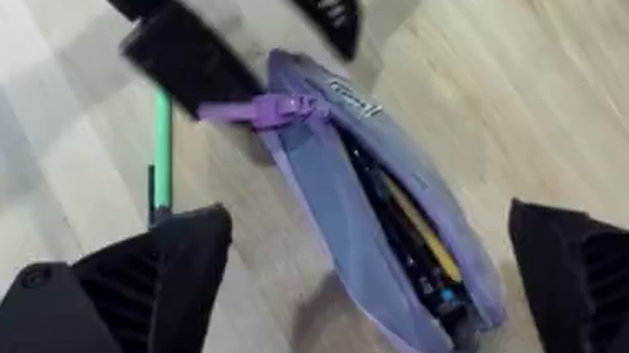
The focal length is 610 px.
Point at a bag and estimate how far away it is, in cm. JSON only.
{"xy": [414, 265], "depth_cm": 34.2}
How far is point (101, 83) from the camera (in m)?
0.45
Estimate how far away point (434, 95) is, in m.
0.43
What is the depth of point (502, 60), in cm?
43.7
